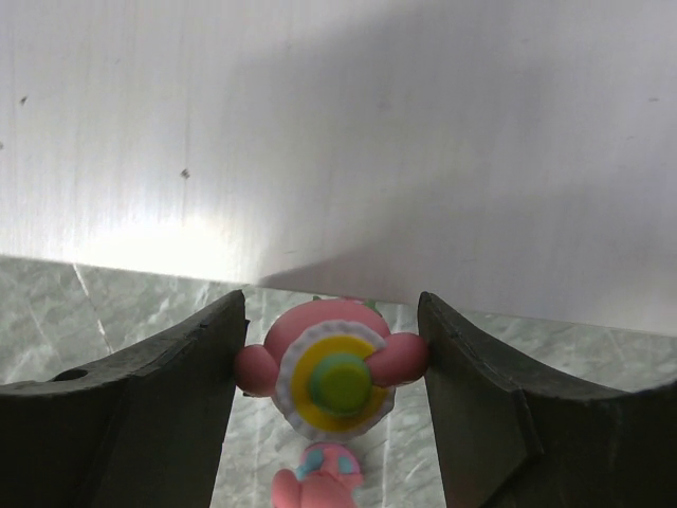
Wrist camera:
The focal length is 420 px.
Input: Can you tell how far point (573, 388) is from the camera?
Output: It's roughly 66 millimetres from the lens.
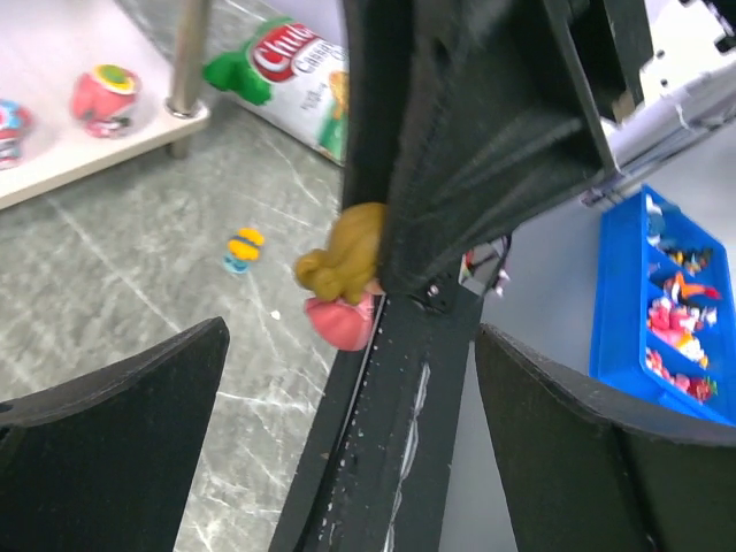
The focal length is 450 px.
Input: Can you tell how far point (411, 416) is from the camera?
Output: It's roughly 466 millimetres from the lens.
